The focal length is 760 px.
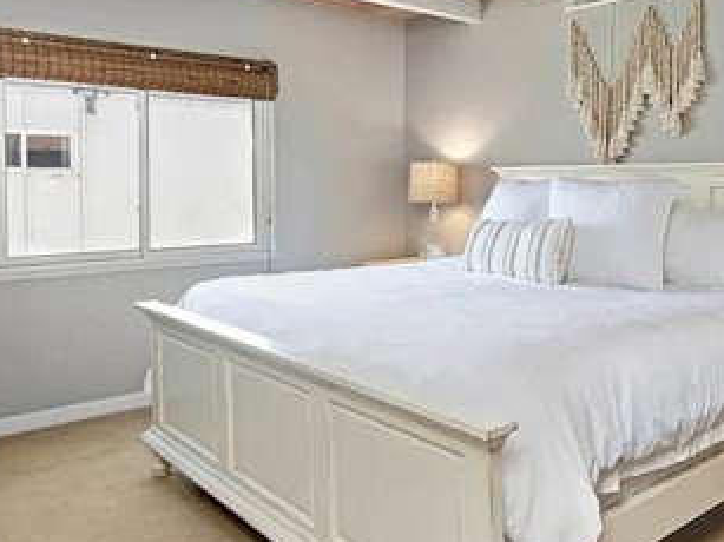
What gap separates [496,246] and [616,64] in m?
1.25

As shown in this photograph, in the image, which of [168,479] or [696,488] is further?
[168,479]

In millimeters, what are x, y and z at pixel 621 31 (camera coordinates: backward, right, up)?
(-3717, 1353, 1249)

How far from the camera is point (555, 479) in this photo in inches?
66.6

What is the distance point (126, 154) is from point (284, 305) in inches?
78.2

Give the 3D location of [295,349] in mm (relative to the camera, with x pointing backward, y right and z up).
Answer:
(-2307, -183, -227)

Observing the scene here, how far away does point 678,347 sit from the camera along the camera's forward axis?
2078 mm

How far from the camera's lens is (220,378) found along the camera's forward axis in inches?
109

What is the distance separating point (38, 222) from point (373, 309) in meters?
2.24

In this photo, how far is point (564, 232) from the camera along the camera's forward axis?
321 cm

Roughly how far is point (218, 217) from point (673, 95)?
8.79 feet

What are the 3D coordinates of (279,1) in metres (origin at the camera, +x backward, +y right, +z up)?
(-4.60, -0.49, 1.65)

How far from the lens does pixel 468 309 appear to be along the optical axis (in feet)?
8.46

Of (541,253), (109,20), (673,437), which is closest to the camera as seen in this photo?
(673,437)

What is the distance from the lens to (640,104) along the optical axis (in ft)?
11.9

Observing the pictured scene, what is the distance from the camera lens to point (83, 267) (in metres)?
4.17

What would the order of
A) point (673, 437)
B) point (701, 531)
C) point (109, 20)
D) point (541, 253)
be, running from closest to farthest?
point (673, 437), point (701, 531), point (541, 253), point (109, 20)

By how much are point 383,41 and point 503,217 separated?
78.4 inches

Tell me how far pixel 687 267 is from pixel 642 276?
182 mm

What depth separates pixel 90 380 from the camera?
4.22 m

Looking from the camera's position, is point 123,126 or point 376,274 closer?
point 376,274

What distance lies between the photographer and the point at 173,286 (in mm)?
4456

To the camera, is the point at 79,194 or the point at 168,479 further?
the point at 79,194
